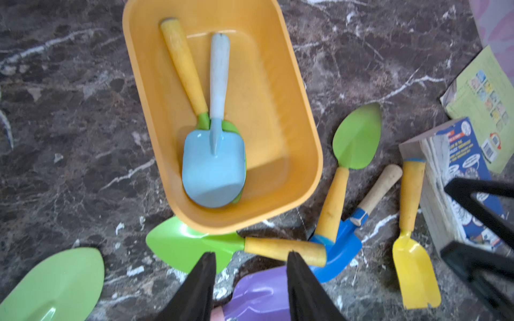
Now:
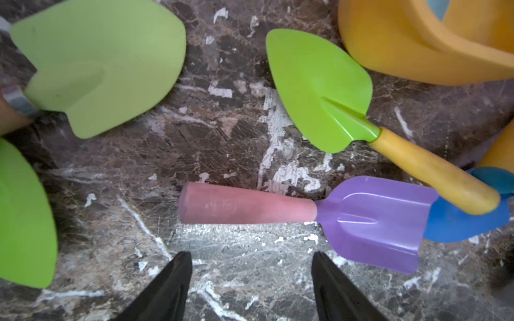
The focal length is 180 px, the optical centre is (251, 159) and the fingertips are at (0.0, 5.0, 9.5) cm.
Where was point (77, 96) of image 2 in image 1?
out of view
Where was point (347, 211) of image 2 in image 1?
[254, 297]
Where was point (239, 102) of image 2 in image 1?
[150, 270]
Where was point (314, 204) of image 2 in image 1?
[221, 311]
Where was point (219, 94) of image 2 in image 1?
[135, 272]
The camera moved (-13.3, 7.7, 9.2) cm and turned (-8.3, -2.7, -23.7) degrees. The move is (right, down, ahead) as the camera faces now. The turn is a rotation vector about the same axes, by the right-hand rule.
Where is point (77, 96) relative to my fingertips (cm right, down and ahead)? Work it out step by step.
In image 1: out of view, so can't triangulate
Estimated depth ≈ 11.9 cm
Right of the camera ≈ -11.5 cm
Down from the camera ≈ -4.0 cm
From the fingertips = (right, down, depth) - fingertips = (-11.5, -4.0, 11.9) - (0.0, 5.0, 9.5) = (-11.5, -9.0, 2.4) cm
Between the fingers? no
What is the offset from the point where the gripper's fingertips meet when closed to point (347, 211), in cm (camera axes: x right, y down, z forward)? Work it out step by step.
In image 1: (254, 297)
Lens distortion: small
With the camera's turn undone = (254, 297) rotated by (8.3, 2.7, 23.7) degrees = (216, 252)
Shift in x = 216 - 347 = -131 px
Pixels from centre = 216 - 251 = -35 px
Depth = (focal length · move right - pixels from centre · move ahead) / shift = (180 · (-13.3) - (-35) · 9.2) / (-131) = (-2394 - (-322)) / (-131) = -2072 / (-131) = 15.8 cm
Right of the camera ≈ 8.5 cm
Down from the camera ≈ 4.3 cm
From the fingertips = (right, down, depth) - fingertips = (8.5, 4.3, 15.8) - (0.0, 5.0, 9.5) = (8.5, -0.7, 6.3) cm
Between the fingers? no
